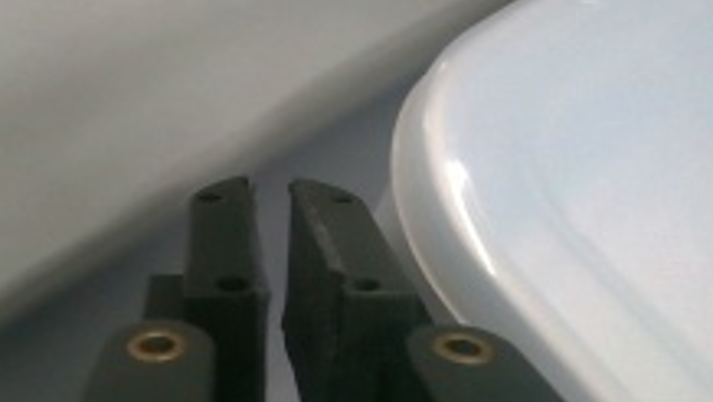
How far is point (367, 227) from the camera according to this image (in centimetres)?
9.8

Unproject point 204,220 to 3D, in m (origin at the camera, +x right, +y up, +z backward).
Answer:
(-0.021, -0.003, -0.097)

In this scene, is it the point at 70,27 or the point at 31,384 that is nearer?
the point at 31,384

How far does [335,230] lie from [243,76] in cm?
6.3

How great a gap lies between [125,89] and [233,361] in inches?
3.04

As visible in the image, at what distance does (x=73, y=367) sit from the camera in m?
0.12

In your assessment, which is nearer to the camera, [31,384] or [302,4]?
[31,384]

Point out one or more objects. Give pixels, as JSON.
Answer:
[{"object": "container", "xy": [675, 161]}]

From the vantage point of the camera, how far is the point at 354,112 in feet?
0.55

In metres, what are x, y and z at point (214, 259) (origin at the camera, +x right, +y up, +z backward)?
(-0.018, -0.007, -0.086)

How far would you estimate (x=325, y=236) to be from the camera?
0.303 feet

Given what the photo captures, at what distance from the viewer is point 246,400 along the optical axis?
0.08 metres

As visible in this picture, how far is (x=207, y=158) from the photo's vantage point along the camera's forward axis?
0.13 metres

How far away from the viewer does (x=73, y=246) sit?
0.12 metres

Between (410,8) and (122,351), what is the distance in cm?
12.2

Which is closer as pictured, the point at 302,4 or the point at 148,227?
the point at 148,227

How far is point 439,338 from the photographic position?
81 millimetres
